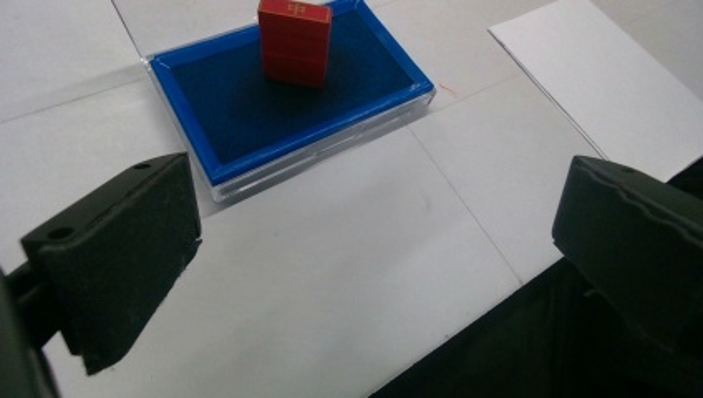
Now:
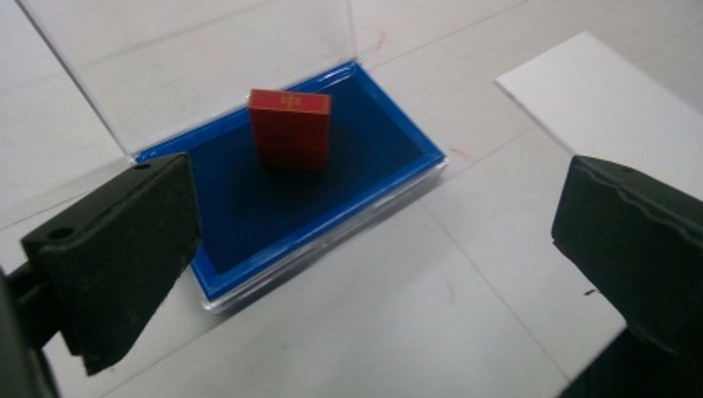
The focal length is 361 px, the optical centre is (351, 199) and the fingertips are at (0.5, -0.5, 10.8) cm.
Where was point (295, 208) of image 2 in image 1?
[293, 117]
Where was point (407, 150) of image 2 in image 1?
[399, 77]
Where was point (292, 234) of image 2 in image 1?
[288, 139]
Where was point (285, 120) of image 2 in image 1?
[291, 28]
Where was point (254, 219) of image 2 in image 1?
[255, 123]
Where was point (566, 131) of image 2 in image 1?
[549, 81]
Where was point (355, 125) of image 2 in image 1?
[354, 51]
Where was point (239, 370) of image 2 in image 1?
[236, 249]
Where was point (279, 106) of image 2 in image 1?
[286, 12]
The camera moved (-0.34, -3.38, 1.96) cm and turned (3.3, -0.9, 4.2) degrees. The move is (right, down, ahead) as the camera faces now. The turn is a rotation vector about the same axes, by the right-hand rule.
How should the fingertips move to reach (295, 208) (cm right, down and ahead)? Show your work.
In image 1: (293, 117)
Lens distortion: small
Corrected for the turn = (293, 117) rotated by (-3.3, 0.9, -4.2) degrees = (294, 143)
Shift in y = 143 - 208 = -65 px
Pixels from centre = 143 - 199 = -56 px
Depth = (focal length × move down - pixels from centre × move ahead) / shift = (361 × (-3.38) - (-56) × 1.96) / (-65) = (-1220.18 - (-109.76)) / (-65) = -1110.42 / (-65) = 17.1 cm
Right of the camera = (x - centre x) × depth / focal length = (295 - 351) × 17.1 / 361 = -2.7 cm
Down from the camera = (y - centre y) × depth / focal length = (208 - 199) × 17.1 / 361 = 0.4 cm
From the fingertips = (right, down, depth) - fingertips = (-2.7, 0.4, 17.1) - (0.5, -0.5, 10.8) = (-3.2, 0.9, 6.3) cm
Between the fingers? no
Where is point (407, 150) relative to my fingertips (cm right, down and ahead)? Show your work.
In image 1: (399, 77)
Lens distortion: small
Corrected for the turn = (399, 77) rotated by (-3.3, 0.9, -4.2) degrees = (396, 96)
Shift in y = 96 - 150 = -54 px
Pixels from centre = 96 - 199 = -103 px
Depth = (focal length × move down - pixels from centre × move ahead) / shift = (361 × (-3.38) - (-103) × 1.96) / (-54) = (-1220.18 - (-201.88)) / (-54) = -1018.3 / (-54) = 18.9 cm
Right of the camera = (x - centre x) × depth / focal length = (407 - 351) × 18.9 / 361 = 2.9 cm
Down from the camera = (y - centre y) × depth / focal length = (150 - 199) × 18.9 / 361 = -2.6 cm
From the fingertips = (right, down, depth) - fingertips = (2.9, -2.6, 18.9) - (0.5, -0.5, 10.8) = (2.4, -2.1, 8.1) cm
Between the fingers? no
